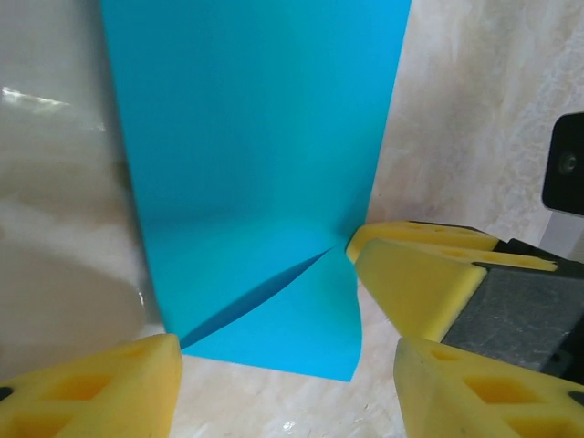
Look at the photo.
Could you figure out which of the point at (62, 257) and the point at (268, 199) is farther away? the point at (268, 199)
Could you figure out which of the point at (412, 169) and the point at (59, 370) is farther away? the point at (412, 169)
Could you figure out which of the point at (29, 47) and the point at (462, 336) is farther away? the point at (462, 336)
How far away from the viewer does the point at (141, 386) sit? 0.070 m
